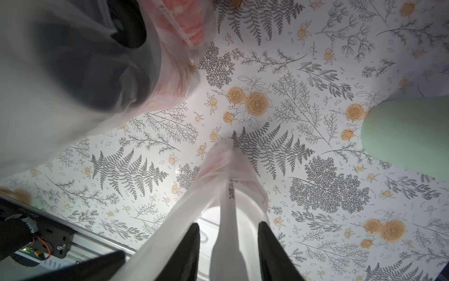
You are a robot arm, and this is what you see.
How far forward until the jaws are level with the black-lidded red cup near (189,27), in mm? 175
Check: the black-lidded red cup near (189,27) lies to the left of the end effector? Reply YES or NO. YES
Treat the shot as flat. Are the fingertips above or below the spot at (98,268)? above
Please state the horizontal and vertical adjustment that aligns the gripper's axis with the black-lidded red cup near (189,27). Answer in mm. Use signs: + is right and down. -50, -120
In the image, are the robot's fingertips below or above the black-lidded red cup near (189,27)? below
